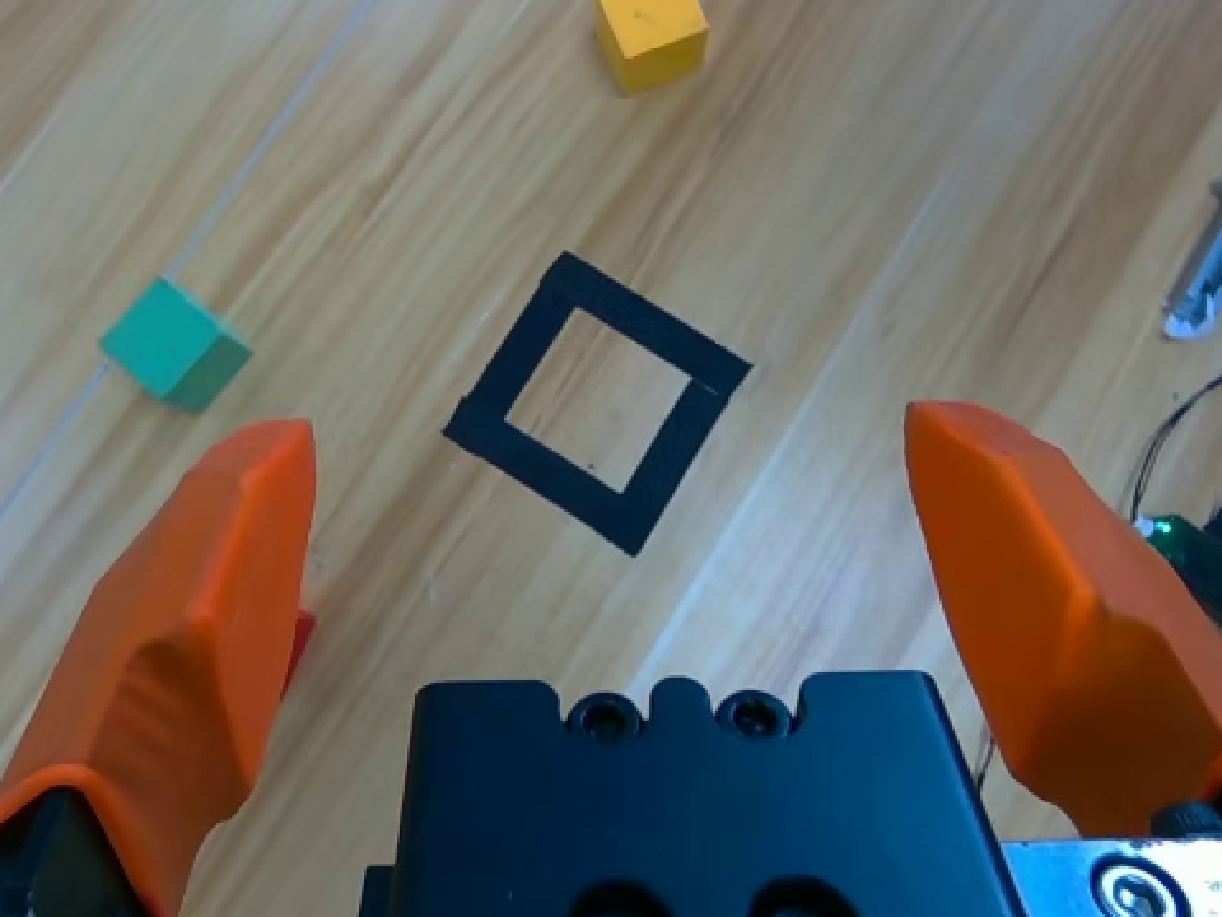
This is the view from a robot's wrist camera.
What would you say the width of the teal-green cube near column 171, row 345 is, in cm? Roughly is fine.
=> 5 cm
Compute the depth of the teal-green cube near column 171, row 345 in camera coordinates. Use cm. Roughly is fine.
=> 43 cm
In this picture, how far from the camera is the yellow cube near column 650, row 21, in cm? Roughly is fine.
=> 45 cm
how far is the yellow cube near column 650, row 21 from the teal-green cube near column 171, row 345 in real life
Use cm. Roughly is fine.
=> 25 cm
